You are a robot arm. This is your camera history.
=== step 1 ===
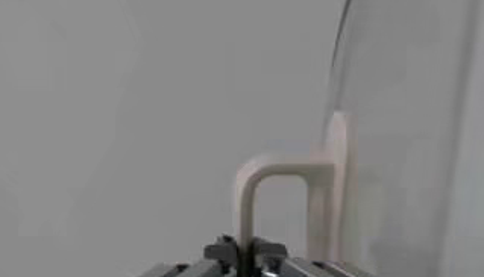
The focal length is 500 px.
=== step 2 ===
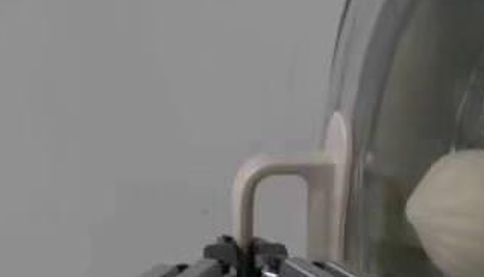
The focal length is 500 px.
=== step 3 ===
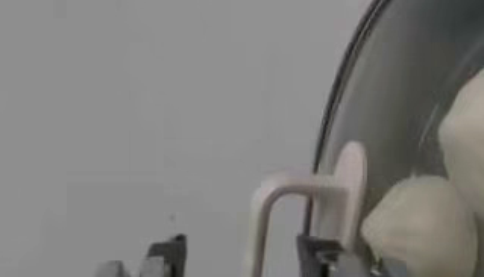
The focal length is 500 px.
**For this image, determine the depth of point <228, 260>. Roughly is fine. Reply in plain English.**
From the lens, point <228, 260> is about 545 millimetres away.

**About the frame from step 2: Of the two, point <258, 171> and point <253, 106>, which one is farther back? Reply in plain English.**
Of point <258, 171> and point <253, 106>, the more remote from the camera is point <253, 106>.

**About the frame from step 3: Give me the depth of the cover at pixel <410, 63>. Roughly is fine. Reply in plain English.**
Measured from the camera, the cover at pixel <410, 63> is 295 millimetres away.

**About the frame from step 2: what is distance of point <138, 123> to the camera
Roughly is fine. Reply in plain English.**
Seen from the camera, point <138, 123> lies at a depth of 505 millimetres.

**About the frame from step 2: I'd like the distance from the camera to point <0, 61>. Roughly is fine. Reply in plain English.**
Point <0, 61> sits 486 millimetres from the camera.

